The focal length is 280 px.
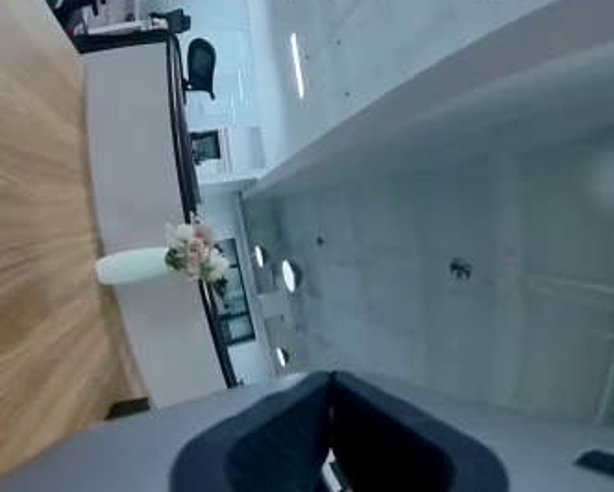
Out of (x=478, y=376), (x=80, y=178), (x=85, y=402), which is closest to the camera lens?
(x=85, y=402)

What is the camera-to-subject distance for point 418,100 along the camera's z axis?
1.271 metres

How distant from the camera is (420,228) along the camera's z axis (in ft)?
11.004

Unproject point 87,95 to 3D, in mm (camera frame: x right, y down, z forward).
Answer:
(-598, -399, 592)

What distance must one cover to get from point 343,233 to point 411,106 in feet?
11.976

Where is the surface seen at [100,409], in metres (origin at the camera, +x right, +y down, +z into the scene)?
(-0.391, 0.309, 0.422)

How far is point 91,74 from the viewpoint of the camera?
58.6 centimetres

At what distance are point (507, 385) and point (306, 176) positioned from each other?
3.517 m

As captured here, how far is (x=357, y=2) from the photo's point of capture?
10.523 ft

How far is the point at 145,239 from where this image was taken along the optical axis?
2.259 feet

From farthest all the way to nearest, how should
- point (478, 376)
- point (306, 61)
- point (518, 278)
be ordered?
point (306, 61) > point (478, 376) > point (518, 278)

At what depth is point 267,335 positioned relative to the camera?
24.478 ft

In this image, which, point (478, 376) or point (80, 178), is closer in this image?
point (80, 178)

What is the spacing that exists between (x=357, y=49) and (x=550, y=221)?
350.0 cm

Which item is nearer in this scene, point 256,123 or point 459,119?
point 459,119

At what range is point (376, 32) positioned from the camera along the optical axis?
3.147 meters

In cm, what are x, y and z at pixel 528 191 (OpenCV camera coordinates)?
(194.6, -47.5, 201.0)

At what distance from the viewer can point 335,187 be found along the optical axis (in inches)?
191.77

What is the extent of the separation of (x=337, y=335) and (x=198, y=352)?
555.0cm

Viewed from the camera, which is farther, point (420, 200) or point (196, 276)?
point (420, 200)

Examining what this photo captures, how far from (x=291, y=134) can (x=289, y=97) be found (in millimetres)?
743

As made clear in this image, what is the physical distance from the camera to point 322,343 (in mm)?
6666

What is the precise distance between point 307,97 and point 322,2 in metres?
1.732
